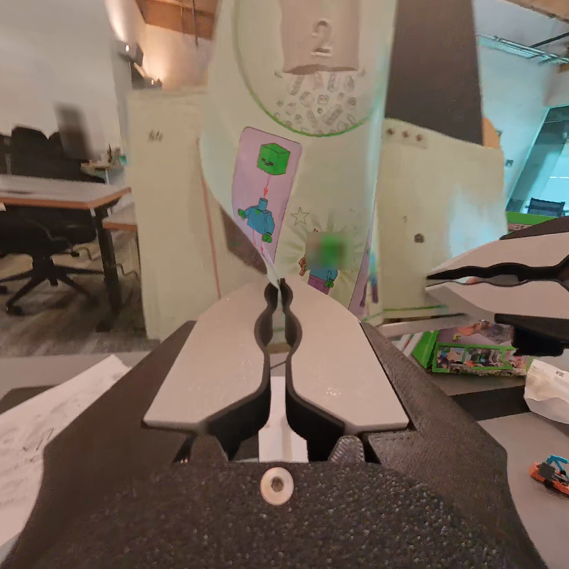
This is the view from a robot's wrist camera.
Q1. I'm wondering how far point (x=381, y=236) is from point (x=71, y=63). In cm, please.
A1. My estimate is 468.9cm.

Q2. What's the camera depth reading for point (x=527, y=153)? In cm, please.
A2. Depth: 499.4cm.

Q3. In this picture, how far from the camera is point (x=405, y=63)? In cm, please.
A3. 26.9cm from the camera.

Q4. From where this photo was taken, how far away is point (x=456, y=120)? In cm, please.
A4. Close to 29.4cm.

